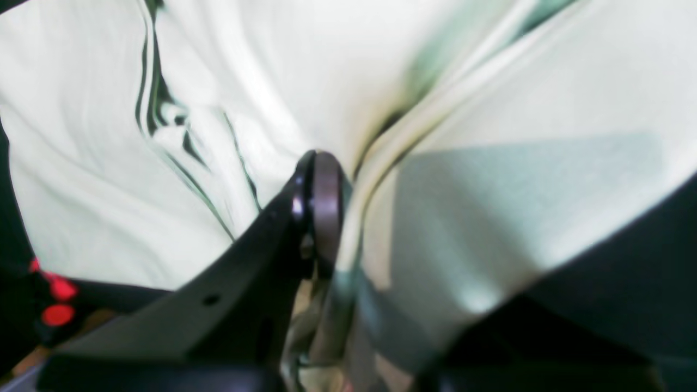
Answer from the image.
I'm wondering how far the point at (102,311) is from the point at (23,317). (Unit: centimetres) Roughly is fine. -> 8 cm
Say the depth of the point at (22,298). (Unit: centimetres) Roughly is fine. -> 28 cm
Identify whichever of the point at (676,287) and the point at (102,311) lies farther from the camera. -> the point at (102,311)
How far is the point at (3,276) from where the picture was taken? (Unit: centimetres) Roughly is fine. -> 30 cm
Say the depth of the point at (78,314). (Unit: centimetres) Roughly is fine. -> 28 cm
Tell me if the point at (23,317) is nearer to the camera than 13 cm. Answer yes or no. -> no
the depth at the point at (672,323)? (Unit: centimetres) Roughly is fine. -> 15 cm
